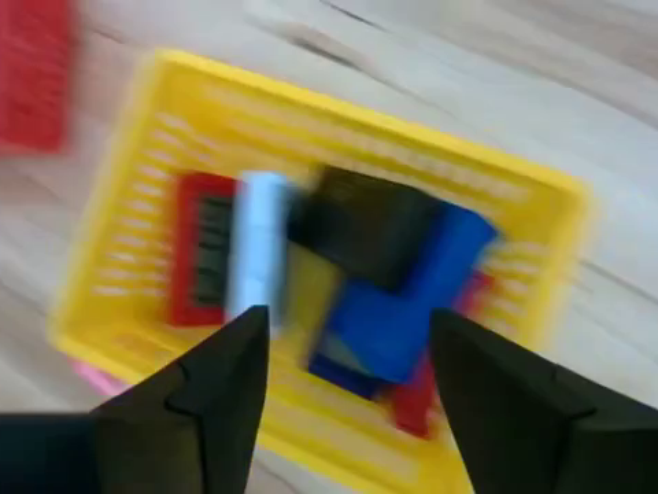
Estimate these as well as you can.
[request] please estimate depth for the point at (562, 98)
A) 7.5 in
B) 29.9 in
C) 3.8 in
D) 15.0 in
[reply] A
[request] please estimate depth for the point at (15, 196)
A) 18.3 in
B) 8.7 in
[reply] B
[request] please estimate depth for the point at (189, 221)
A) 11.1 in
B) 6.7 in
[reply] B
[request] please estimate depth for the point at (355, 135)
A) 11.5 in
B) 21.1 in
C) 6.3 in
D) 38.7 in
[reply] C
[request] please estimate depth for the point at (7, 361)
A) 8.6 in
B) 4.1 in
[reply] A
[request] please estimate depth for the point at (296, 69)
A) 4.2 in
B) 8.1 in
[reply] B
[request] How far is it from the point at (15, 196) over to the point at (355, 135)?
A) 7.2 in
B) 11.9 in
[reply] A
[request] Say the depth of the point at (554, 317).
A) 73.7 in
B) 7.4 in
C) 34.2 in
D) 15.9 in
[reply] B
